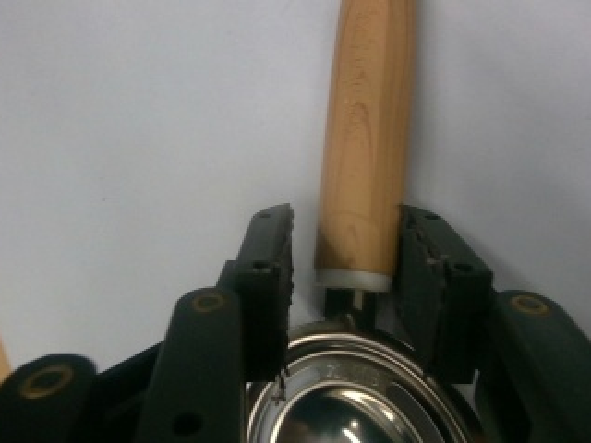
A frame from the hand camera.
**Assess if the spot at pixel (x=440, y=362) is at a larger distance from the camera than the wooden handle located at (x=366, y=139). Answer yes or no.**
No

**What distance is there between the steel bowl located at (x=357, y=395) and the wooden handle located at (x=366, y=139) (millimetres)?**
63

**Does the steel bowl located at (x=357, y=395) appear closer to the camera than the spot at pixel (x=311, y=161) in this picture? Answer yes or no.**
Yes

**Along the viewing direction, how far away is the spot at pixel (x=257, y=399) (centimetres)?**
9.0

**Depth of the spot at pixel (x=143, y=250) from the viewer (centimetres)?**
13.5

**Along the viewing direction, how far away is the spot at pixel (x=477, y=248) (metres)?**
0.107

